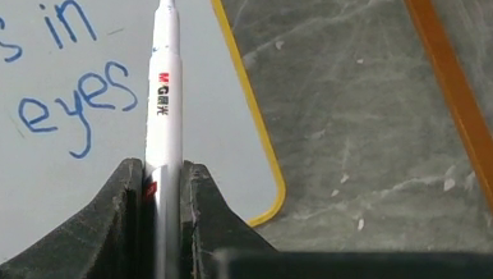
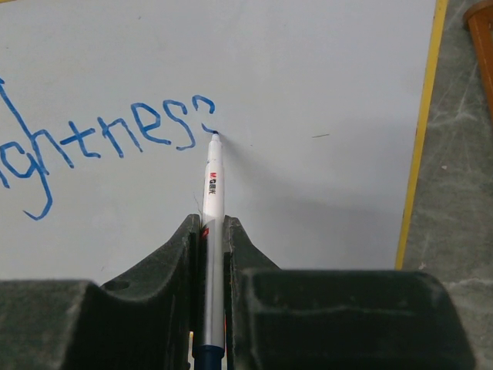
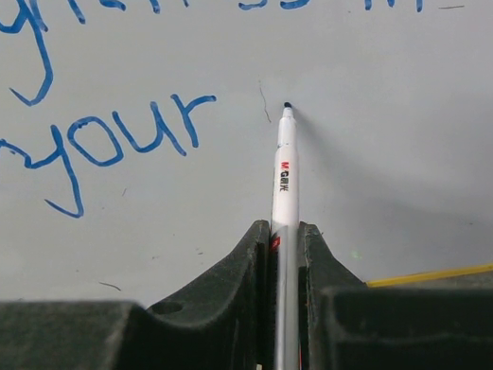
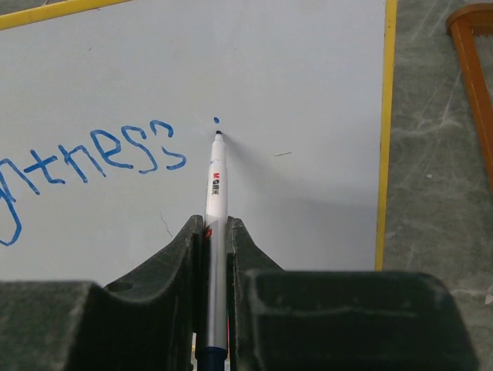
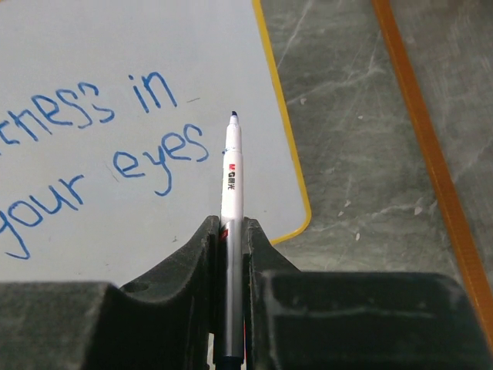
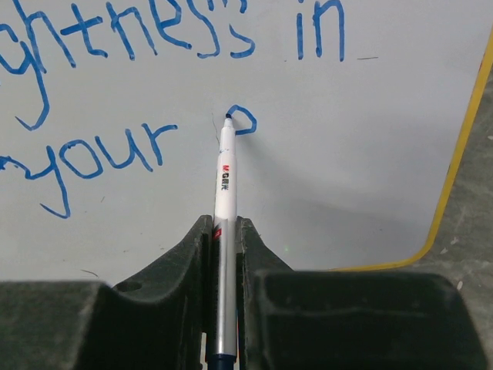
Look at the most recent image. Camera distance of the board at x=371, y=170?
~21.9 centimeters
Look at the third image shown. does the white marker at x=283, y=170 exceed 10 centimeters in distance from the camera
yes
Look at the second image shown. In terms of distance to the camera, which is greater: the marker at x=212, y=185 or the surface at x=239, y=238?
the marker at x=212, y=185
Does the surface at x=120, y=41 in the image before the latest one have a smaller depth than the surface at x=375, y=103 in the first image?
yes
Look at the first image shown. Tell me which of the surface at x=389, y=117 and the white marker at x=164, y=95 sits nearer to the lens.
the white marker at x=164, y=95
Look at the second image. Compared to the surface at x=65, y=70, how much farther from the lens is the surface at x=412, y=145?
~6.1 centimeters
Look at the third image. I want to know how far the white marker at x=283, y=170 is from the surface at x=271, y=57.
~5.4 centimeters
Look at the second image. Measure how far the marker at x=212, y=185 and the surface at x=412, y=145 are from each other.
~14.6 centimeters
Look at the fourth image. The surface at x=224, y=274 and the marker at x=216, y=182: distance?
~5.8 centimeters
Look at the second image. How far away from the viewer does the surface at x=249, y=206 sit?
~23.3 centimeters
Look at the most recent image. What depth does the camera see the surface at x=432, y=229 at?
~25.5 centimeters
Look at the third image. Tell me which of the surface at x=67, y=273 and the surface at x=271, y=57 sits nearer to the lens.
the surface at x=271, y=57
